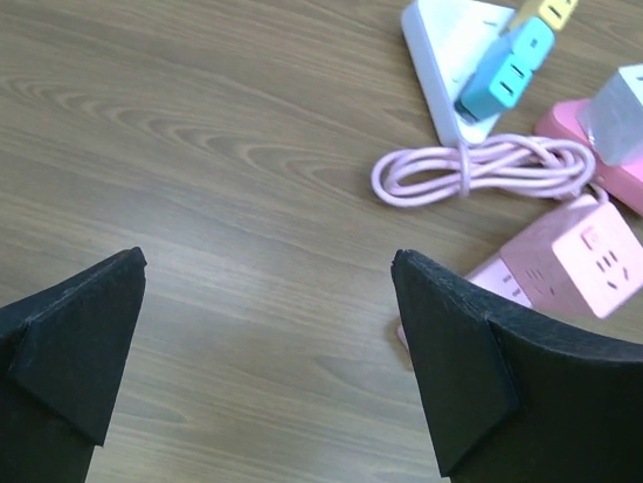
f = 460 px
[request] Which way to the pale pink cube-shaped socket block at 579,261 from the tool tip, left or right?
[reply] I'm going with right.
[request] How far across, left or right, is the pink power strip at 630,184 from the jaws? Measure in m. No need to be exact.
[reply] My estimate is 0.29 meters right.
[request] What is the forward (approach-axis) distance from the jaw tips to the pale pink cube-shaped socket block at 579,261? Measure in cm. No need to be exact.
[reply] Estimated 8 centimeters.
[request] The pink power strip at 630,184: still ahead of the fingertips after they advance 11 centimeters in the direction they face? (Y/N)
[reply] Y
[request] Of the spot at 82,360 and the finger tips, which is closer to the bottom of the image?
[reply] The spot at 82,360 is nearer the bottom of the image than the finger tips.
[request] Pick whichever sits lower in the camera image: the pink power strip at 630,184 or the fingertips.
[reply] The fingertips are lower in the camera image.
